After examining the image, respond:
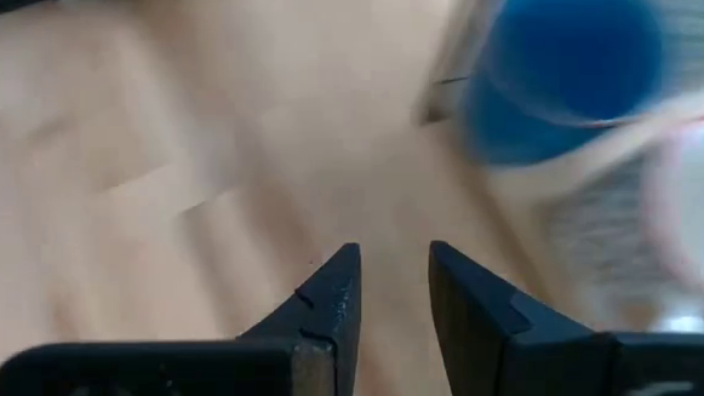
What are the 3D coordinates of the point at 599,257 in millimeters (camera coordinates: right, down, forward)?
(162, 39, 254)

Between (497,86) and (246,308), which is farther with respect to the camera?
(246,308)

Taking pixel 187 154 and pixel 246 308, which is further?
pixel 187 154

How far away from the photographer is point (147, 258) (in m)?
0.287

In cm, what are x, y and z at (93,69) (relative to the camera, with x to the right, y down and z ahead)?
(-20.9, -10.4, 31.8)

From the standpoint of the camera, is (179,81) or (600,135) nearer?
(600,135)

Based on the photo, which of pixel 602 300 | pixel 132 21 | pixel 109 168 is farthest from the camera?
pixel 132 21

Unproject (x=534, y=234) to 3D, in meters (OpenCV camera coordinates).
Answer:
(0.120, 0.024, 0.256)

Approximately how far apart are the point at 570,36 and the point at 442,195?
144mm

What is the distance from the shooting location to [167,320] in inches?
10.94

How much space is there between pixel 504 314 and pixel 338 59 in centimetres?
29.7

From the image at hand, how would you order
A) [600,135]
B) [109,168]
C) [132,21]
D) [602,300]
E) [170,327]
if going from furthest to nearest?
[132,21]
[109,168]
[170,327]
[602,300]
[600,135]

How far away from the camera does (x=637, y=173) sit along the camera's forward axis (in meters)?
0.268

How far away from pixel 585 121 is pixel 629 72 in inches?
1.98

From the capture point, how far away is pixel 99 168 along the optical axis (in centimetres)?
30.0

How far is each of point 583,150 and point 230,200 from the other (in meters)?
0.256

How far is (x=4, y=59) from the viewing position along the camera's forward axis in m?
0.316

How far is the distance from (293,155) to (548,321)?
262mm

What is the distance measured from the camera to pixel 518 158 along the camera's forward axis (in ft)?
0.713

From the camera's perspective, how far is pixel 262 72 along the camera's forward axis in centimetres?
32.3

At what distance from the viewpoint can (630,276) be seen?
9.91 inches

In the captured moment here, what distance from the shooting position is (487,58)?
0.175 meters

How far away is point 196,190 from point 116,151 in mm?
70
